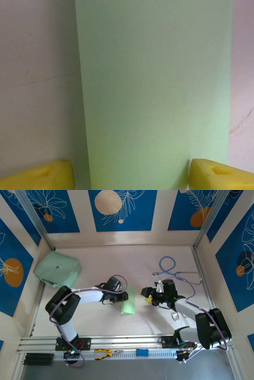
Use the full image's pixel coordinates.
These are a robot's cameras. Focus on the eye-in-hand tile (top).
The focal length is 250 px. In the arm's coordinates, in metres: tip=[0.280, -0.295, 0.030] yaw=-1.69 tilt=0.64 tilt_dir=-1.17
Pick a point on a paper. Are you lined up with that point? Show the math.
Paper: pixel (155, 53)
Where the gripper would land if lowered straight down: (125, 167)
Offset right in the picture ≈ 0.016 m
Offset up in the picture ≈ 0.043 m
Picture right, in the arm's axes = (cos(yaw), sin(yaw)) = (cos(-1.69), sin(-1.69)) = (-0.119, -0.993)
Picture up, in the arm's axes = (-sin(yaw), cos(yaw)) = (0.993, -0.119)
Move = offset right * picture right + offset up * picture up = 0.016 * (-0.119, -0.993) + 0.043 * (0.993, -0.119) = (0.041, -0.021) m
Goal = tip + move = (0.280, -0.295) + (0.041, -0.021) = (0.321, -0.316) m
Length of the move = sqrt(0.041^2 + (-0.021)^2) = 0.046 m
Lined up (within 0.02 m)? 0.046 >= 0.02, so no
